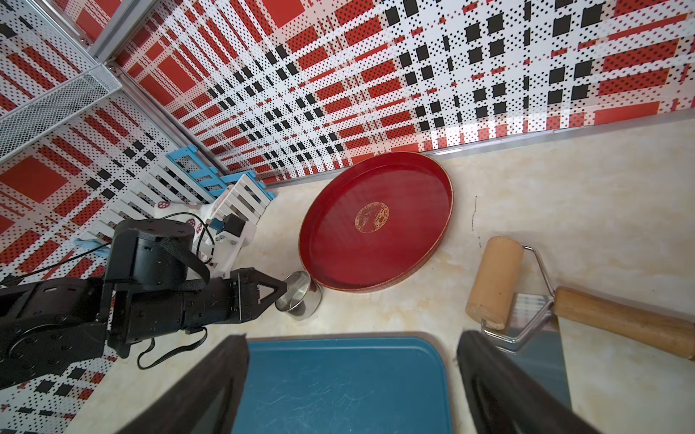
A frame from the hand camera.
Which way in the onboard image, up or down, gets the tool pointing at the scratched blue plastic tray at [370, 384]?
down
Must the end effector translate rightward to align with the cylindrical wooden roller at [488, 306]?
yes
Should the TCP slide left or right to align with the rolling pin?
right
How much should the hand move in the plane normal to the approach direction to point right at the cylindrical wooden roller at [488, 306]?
0.147 m to the right, 0.112 m down
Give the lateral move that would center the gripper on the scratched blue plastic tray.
0.024 m to the right
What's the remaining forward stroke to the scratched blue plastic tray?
approximately 0.114 m
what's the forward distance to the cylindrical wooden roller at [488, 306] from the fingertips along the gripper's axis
approximately 0.130 m
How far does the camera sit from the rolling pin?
approximately 0.217 m
